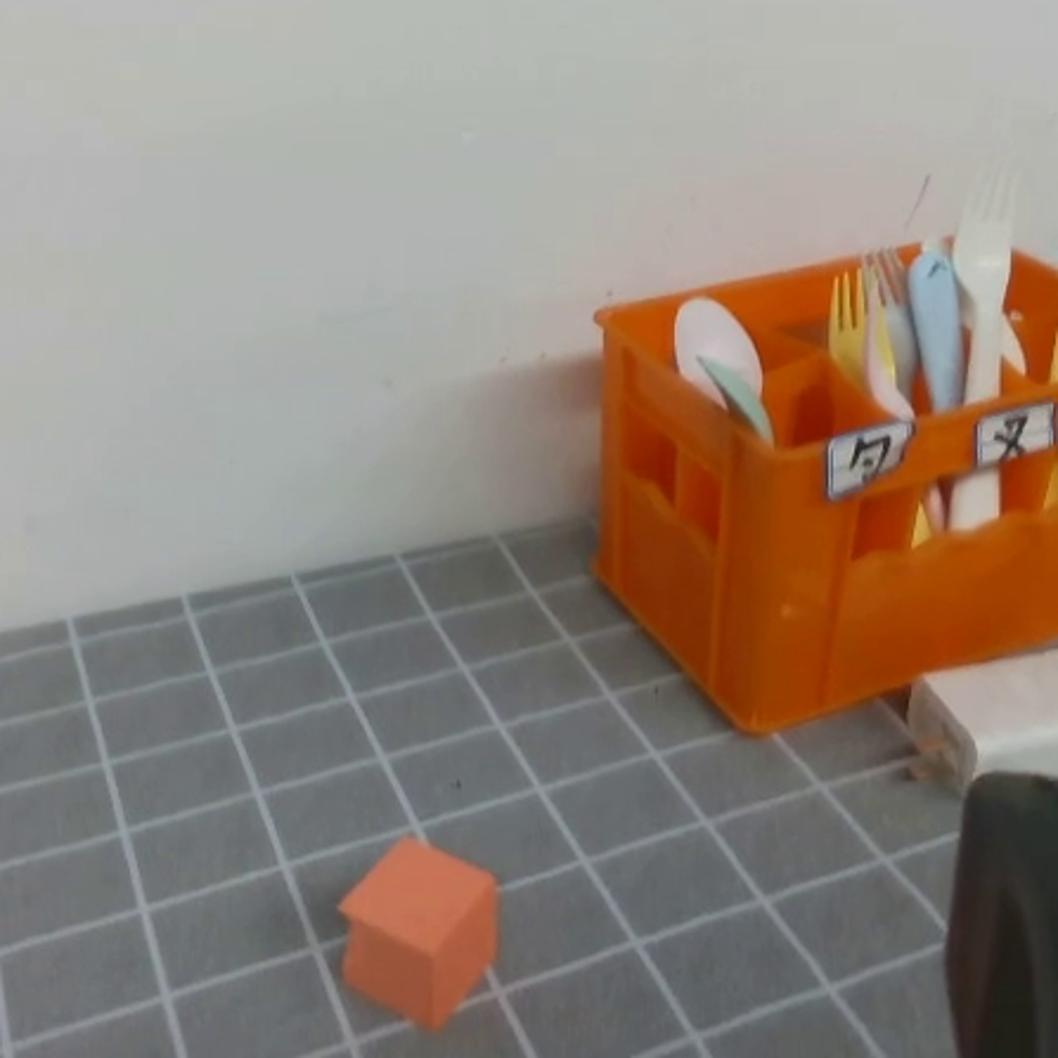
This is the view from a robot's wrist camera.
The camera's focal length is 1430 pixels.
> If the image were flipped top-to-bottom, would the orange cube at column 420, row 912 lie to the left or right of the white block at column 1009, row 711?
left
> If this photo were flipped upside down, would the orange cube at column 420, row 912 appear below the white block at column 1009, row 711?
no
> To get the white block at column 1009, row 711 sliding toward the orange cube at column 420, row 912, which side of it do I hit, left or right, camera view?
right
